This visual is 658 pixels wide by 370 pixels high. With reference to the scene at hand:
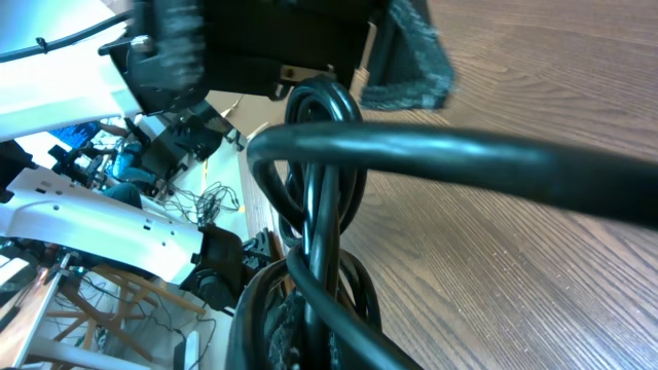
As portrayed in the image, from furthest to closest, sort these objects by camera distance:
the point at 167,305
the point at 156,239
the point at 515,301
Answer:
the point at 167,305, the point at 156,239, the point at 515,301

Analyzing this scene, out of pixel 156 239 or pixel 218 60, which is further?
pixel 156 239

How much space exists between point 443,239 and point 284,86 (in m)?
0.305

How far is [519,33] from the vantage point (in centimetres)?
55.5

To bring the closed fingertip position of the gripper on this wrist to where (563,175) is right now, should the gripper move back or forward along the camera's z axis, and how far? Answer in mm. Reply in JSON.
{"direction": "back", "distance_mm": 50}

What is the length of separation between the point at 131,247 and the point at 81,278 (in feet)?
5.682

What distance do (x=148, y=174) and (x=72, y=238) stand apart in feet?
11.696

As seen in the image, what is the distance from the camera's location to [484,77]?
1.781ft

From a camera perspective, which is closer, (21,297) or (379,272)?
(379,272)

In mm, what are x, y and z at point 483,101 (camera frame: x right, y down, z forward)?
(244, -127, 514)

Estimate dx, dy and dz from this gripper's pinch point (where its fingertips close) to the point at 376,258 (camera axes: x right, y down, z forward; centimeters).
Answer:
(7.0, 6.9, 36.8)

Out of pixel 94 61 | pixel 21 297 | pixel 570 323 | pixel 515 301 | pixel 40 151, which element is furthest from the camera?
pixel 40 151

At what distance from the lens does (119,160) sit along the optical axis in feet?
10.658

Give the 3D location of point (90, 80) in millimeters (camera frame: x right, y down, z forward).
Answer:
(-174, -76, 246)

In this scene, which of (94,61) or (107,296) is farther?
(107,296)

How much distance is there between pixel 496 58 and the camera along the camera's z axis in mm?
554

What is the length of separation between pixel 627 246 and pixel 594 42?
1.009 ft

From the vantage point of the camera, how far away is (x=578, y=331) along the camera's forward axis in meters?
0.286

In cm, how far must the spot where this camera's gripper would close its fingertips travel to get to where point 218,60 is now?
13.6

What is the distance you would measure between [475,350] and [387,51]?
0.980 ft

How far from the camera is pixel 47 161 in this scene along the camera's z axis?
2000 mm

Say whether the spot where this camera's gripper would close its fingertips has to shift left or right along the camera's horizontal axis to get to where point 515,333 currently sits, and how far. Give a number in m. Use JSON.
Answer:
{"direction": "right", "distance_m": 0.180}

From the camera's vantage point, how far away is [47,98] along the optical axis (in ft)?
0.828

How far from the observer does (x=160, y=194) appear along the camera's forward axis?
11.938 feet

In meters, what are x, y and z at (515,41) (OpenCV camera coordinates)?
(0.315, -0.236, 0.550)

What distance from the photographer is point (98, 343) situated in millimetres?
2400

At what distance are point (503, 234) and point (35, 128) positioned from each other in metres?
0.462
